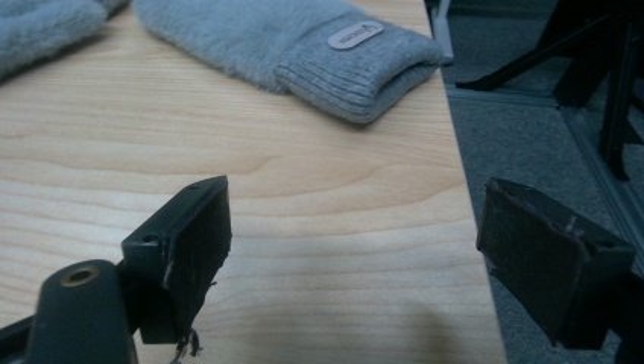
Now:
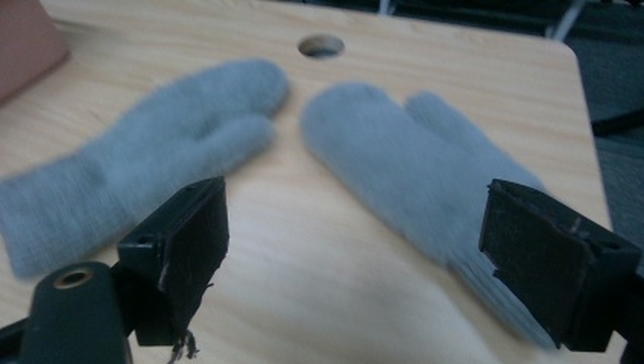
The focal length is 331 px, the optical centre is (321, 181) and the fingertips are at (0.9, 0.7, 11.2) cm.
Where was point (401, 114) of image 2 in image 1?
out of view
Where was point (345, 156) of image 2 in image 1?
[174, 14]
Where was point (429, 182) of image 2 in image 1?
[251, 9]
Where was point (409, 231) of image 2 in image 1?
[238, 61]
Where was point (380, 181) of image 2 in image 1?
[206, 23]
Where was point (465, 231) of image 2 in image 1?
[286, 42]
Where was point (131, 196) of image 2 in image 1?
out of view
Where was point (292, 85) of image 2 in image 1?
out of view
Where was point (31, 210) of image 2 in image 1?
out of view
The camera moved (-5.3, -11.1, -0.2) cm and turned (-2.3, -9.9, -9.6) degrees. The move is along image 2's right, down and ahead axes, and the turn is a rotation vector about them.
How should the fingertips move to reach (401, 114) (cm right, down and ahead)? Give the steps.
In image 1: out of view, so can't triangulate
Depth: about 23.8 cm
Right of the camera = (x - centre x) * depth / focal length = (401 - 321) * 23.8 / 331 = 5.8 cm
Down from the camera = (y - centre y) * depth / focal length = (114 - 181) * 23.8 / 331 = -4.8 cm
From the fingertips = (right, down, depth) - fingertips = (5.8, -4.8, 23.8) - (0.9, 0.7, 11.2) = (4.9, -5.5, 12.6) cm
Would the fingertips close on that exact spot? no
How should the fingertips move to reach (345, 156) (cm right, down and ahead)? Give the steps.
In image 1: (174, 14)
Lens distortion: small
Without the rotation = (174, 14) rotated by (2.3, 9.9, 9.6) degrees = (265, -11)
Disparity in y = -11 - 156 = -167 px
Pixels from centre = -11 - 181 = -192 px
Depth = (focal length * move down - pixels from centre * move ahead) / disparity = (331 * (-11.1) - (-192) * (-0.2)) / (-167) = (-3674.1 - 38.4) / (-167) = -3712.5 / (-167) = 22.2 cm
Right of the camera = (x - centre x) * depth / focal length = (345 - 321) * 22.2 / 331 = 1.6 cm
Down from the camera = (y - centre y) * depth / focal length = (156 - 181) * 22.2 / 331 = -1.7 cm
From the fingertips = (right, down, depth) - fingertips = (1.6, -1.7, 22.2) - (0.9, 0.7, 11.2) = (0.7, -2.4, 11.0) cm
Would the fingertips close on that exact spot? no
